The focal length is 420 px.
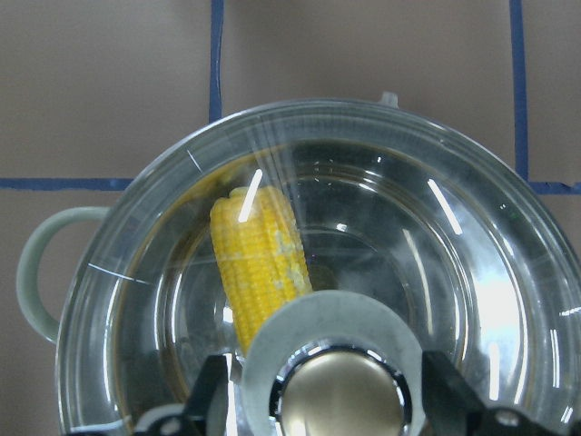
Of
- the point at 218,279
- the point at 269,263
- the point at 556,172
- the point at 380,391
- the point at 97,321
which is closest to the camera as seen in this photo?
the point at 380,391

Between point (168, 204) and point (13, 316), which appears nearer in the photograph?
point (168, 204)

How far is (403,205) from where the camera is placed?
0.26 meters

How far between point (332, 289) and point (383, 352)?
0.518 feet

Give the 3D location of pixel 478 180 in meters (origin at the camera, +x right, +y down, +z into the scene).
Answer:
(0.090, -0.018, 0.204)

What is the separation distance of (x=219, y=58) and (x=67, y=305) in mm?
224

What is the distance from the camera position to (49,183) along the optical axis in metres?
0.33

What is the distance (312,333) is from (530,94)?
0.961 feet

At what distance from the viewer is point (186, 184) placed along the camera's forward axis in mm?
206

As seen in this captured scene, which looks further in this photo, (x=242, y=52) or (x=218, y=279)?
(x=242, y=52)

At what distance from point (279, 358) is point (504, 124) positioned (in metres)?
0.28

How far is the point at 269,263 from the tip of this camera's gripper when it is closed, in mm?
82

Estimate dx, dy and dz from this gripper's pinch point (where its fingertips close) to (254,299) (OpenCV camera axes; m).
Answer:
(-0.032, -0.013, 0.070)

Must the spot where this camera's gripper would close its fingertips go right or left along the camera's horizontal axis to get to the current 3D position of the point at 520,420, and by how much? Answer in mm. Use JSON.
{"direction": "right", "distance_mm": 45}

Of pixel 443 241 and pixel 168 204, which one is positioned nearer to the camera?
pixel 168 204

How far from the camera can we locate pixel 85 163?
33.4cm

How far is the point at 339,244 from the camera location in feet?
0.96

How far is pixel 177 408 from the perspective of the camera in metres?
0.25

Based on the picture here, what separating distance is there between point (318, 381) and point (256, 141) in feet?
0.39

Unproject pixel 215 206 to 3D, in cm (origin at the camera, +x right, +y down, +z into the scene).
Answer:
(-4.4, -0.6, 24.0)

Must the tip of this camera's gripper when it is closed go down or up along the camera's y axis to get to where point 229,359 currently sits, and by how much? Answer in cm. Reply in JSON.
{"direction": "down", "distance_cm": 3.2}

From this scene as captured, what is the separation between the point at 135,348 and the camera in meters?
0.22

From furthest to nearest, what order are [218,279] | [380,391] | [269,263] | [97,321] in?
[218,279]
[269,263]
[97,321]
[380,391]

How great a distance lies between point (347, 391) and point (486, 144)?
26.6 cm

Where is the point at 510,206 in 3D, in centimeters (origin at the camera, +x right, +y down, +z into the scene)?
(10.4, -0.5, 20.1)

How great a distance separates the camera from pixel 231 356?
27.3 cm

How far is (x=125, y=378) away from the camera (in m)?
0.21
